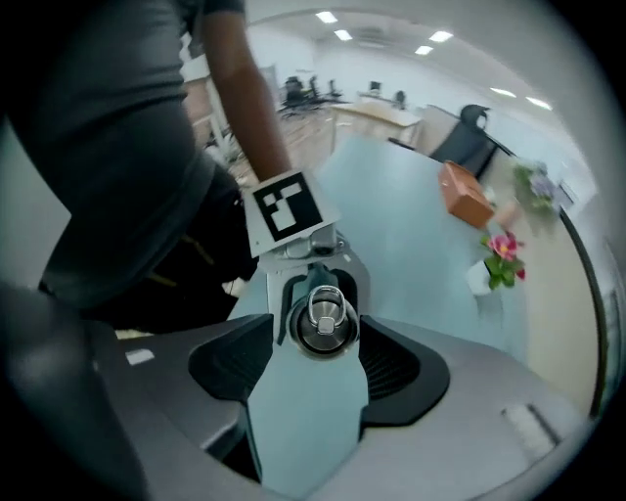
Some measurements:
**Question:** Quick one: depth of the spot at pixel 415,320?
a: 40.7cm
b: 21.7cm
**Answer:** b

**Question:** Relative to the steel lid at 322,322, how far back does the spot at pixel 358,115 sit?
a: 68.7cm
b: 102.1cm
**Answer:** b

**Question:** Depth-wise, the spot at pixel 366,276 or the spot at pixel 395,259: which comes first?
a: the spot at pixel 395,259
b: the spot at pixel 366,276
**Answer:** b

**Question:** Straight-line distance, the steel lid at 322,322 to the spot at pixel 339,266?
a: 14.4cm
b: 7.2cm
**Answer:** b

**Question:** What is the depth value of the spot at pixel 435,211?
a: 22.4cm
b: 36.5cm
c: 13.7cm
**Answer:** b

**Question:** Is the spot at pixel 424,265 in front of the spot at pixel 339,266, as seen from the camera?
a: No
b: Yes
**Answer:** a

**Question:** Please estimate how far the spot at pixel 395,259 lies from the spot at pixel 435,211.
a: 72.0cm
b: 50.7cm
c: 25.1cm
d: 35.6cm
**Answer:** c

